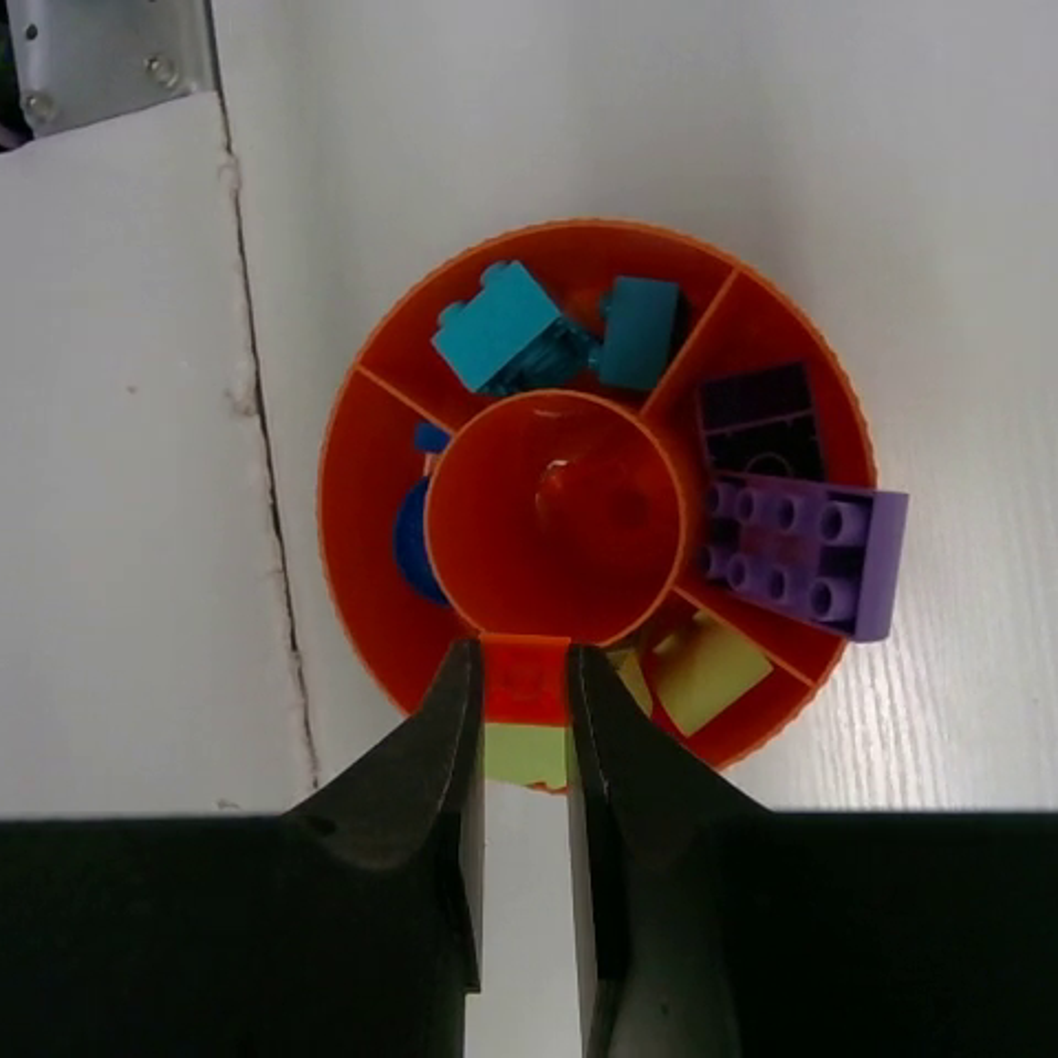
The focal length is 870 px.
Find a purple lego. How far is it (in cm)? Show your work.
Position in the image: (805, 549)
Edge pixels: (792, 616), (810, 481)
Size in the image = √((810 − 792)² + (616 − 481)²) = 136 px
Physical size ≈ 3.1 cm
Depth = focal length × physical size ÷ size in the image = 870 × 3.1 ÷ 136 = 19.8 cm
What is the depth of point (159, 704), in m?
0.37
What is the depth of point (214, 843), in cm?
3.3
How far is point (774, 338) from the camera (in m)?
0.23
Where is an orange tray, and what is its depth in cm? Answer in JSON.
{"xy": [620, 519], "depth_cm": 27.5}
